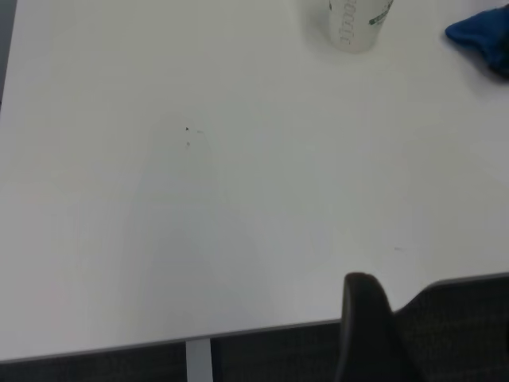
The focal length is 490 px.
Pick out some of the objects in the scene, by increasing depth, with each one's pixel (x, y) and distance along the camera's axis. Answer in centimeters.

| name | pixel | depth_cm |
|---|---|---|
| white paper cup | [355, 25] | 58.6 |
| blue cloth | [487, 33] | 60.0 |

